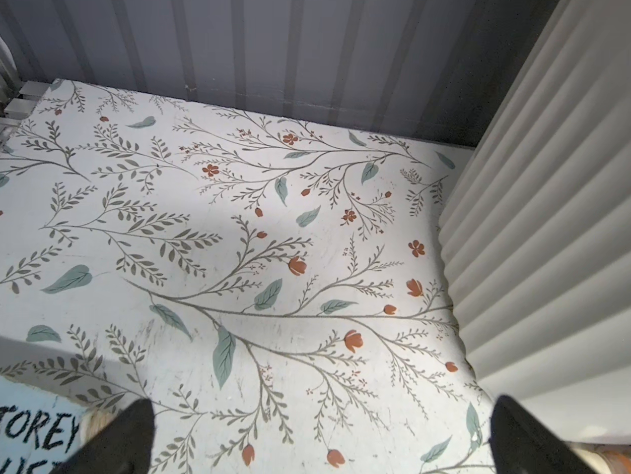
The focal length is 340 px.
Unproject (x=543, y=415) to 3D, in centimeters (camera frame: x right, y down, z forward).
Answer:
(13.7, 10.0, 20.6)

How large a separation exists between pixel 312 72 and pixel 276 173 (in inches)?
4.67

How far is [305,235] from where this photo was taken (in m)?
0.314

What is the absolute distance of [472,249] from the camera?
249 millimetres

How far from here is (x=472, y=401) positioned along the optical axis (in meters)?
0.261

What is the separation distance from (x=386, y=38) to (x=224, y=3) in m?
0.161

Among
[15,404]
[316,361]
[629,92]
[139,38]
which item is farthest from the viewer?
[139,38]

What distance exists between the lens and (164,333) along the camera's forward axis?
253 mm

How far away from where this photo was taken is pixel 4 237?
0.271 meters

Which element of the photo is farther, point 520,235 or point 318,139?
point 318,139

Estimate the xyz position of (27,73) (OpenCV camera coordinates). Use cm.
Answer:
(-33.0, -17.5, 38.7)

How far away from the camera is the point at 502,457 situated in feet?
0.292

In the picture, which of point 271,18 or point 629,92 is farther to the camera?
point 271,18

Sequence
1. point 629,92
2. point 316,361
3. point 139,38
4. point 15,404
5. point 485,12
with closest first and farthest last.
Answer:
point 629,92, point 15,404, point 316,361, point 485,12, point 139,38

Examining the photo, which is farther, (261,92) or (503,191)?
(261,92)

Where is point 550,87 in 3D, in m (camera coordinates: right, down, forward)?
(0.127, -0.075, 0.178)

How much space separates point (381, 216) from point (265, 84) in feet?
0.646

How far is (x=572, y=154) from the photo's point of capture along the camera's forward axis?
16.1cm

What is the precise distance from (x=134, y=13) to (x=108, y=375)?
1.014ft

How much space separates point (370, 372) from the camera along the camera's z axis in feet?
0.856

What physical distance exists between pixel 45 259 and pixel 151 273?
0.263ft

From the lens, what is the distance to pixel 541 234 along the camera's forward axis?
0.588 feet

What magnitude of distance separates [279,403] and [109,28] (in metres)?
0.372
